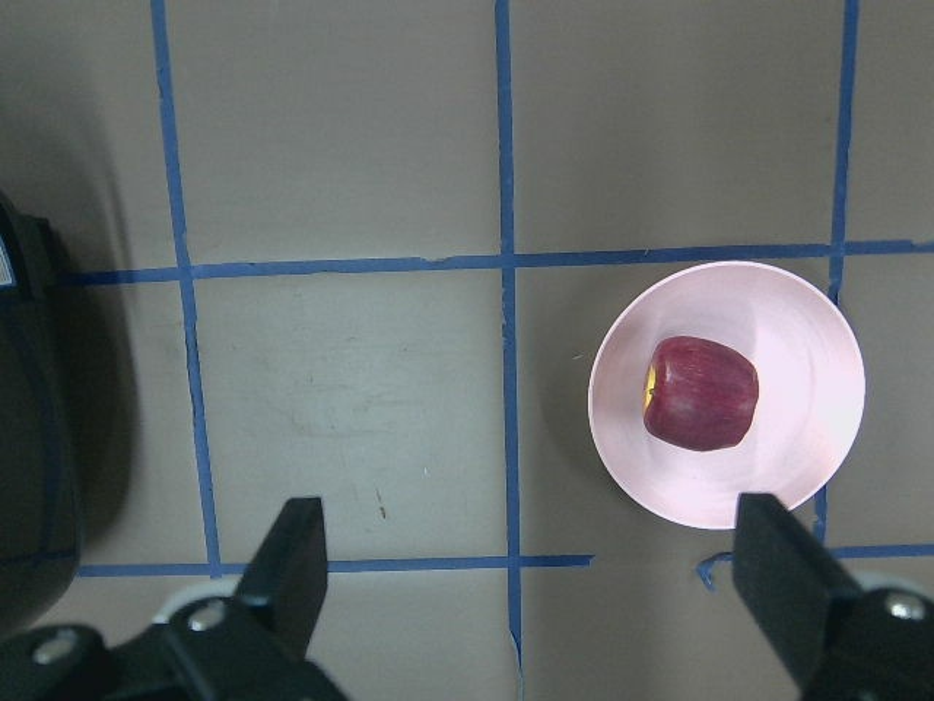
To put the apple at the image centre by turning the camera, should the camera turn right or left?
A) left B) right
B)

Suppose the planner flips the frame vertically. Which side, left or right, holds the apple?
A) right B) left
A)

